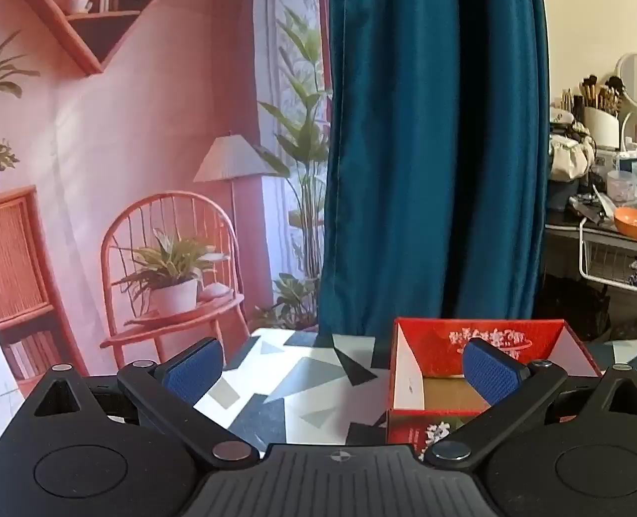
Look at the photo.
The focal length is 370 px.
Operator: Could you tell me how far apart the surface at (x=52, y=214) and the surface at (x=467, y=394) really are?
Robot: 937 mm
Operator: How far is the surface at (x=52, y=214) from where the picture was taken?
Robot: 700 mm
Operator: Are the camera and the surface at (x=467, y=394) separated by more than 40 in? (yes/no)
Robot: No
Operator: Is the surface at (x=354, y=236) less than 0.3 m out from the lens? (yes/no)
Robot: No
